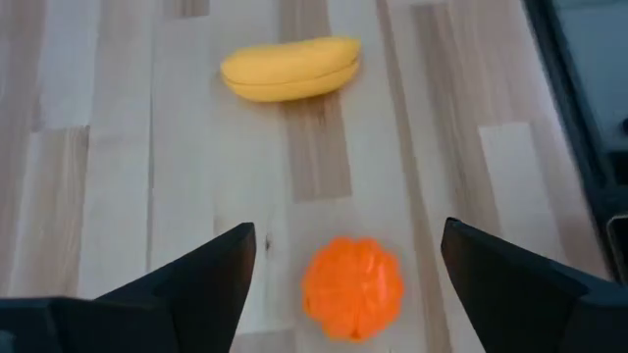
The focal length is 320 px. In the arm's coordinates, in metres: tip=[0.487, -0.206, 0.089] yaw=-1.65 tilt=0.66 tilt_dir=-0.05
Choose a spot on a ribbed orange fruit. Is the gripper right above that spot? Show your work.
Ribbed orange fruit: at (351, 280)
Where the gripper would land: (340, 250)
Offset right in the picture ≈ 0.005 m
Offset up in the picture ≈ -0.015 m
Picture right, in the arm's axes = (cos(yaw), sin(yaw)) = (cos(-1.65), sin(-1.65)) = (-0.079, -0.997)
Picture up, in the arm's axes = (-sin(yaw), cos(yaw)) = (0.997, -0.079)
Move = offset right × picture right + offset up × picture up = 0.005 × (-0.079, -0.997) + (-0.015) × (0.997, -0.079) = (-0.015, -0.004) m
New position = tip + move = (0.487, -0.206) + (-0.015, -0.004) = (0.472, -0.210) m
Distance to move = √((-0.015)² + (-0.004)²) = 0.016 m
Lined up (within 0.02 m)? 0.016 < 0.02, so yes
